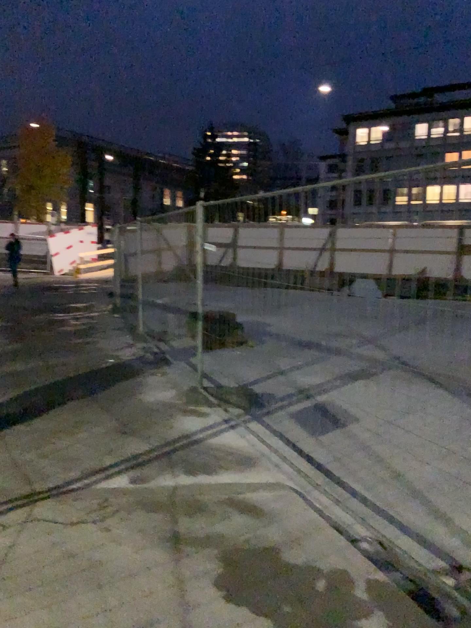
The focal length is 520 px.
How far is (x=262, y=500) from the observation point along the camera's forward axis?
3.19m

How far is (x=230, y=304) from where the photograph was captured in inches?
172

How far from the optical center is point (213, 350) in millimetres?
4750

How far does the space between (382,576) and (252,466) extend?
4.54 feet

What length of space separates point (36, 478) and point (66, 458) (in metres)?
0.35

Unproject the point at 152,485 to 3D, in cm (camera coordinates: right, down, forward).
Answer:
(-53, 115, 337)

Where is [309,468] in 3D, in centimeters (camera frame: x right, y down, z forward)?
(52, 114, 367)

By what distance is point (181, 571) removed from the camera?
2430mm

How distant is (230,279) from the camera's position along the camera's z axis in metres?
4.43

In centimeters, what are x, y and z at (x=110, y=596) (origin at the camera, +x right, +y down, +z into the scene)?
(-53, 124, 224)

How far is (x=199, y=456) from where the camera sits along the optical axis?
3.88 m

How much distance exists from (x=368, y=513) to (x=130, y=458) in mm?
1732

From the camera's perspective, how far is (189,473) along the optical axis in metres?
3.57

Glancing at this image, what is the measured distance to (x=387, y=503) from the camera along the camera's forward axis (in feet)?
10.5

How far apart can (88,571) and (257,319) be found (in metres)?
2.07

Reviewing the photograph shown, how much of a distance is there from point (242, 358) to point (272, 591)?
2.05 meters

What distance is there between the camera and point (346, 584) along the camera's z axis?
2367 millimetres
